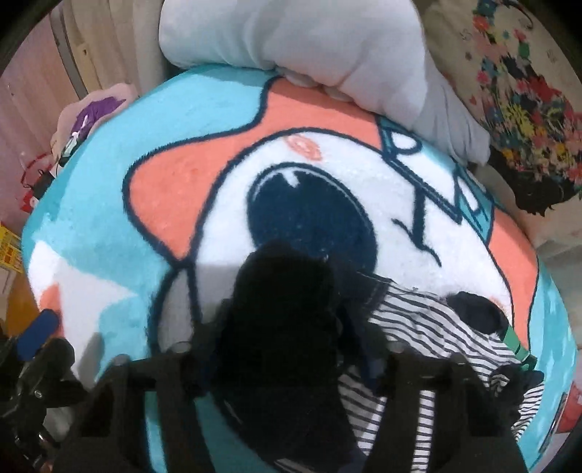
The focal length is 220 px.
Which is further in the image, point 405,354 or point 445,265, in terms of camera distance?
point 445,265

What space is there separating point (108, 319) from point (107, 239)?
0.058 metres

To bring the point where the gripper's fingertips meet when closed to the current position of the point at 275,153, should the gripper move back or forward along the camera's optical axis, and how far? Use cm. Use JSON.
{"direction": "forward", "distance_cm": 3.7}

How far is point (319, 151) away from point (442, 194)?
12.1 cm

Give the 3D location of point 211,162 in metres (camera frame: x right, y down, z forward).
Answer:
(-0.060, -0.063, 0.156)

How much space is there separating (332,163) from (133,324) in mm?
186

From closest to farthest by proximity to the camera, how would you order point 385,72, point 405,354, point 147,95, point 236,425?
point 405,354
point 236,425
point 385,72
point 147,95

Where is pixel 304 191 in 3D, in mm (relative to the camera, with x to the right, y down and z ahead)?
(10, -38, 156)

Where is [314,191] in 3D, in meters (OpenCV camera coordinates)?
(0.017, -0.038, 0.156)

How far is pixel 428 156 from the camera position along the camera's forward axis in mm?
183

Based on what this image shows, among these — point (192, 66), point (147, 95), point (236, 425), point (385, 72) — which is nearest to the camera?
point (236, 425)

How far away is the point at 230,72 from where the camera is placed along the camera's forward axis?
20.9 centimetres

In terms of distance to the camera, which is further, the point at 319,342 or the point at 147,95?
the point at 147,95

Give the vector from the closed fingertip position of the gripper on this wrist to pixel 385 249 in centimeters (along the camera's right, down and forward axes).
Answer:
(6.5, -3.4, 1.7)

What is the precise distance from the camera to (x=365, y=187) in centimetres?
16.3

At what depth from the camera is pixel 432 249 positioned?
5.88 inches

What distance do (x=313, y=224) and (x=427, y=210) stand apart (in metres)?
0.103

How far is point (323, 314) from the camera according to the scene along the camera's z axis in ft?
0.322

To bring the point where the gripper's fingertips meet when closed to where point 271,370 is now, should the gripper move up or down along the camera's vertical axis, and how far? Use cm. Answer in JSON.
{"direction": "down", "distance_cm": 2.2}

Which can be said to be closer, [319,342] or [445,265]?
[319,342]

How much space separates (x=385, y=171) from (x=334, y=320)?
13.6cm

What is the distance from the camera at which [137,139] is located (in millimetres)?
156

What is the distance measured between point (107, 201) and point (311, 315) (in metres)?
0.174

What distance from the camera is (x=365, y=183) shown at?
164 mm

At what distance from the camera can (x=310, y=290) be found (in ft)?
0.334

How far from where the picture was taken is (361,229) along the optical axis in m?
0.150

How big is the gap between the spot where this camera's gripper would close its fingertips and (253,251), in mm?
41
